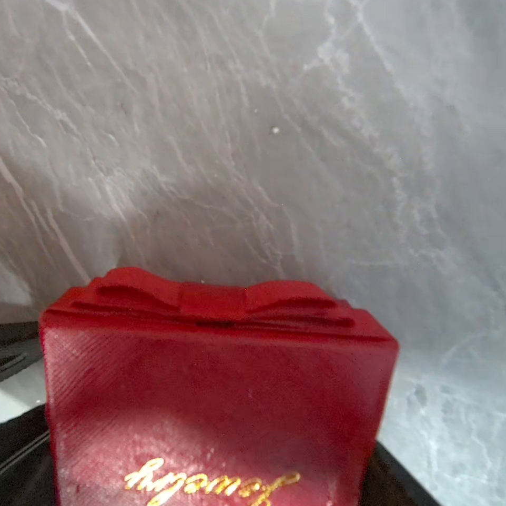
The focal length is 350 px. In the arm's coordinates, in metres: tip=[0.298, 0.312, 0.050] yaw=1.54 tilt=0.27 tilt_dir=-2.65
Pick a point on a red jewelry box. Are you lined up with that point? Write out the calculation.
Red jewelry box: pixel (217, 392)
Spot straight below the gripper: (210, 460)
Offset right in the image ≈ 0.002 m
Offset up in the image ≈ 0.023 m
Image right, in the arm's axes = (cos(yaw), sin(yaw)) = (cos(1.54), sin(1.54)) = (0.031, 1.000)
Image up, in the arm's axes = (-sin(yaw), cos(yaw)) = (-1.000, 0.031)
Move = offset right * image right + offset up * image up = 0.002 * (0.031, 1.000) + 0.023 * (-1.000, 0.031) = (-0.023, 0.003) m
New position = tip + move = (0.298, 0.312) + (-0.023, 0.003) = (0.275, 0.315) m
Distance to move = sqrt((-0.023)^2 + 0.003^2) = 0.023 m
Lined up (within 0.02 m)? 0.023 >= 0.02, so no
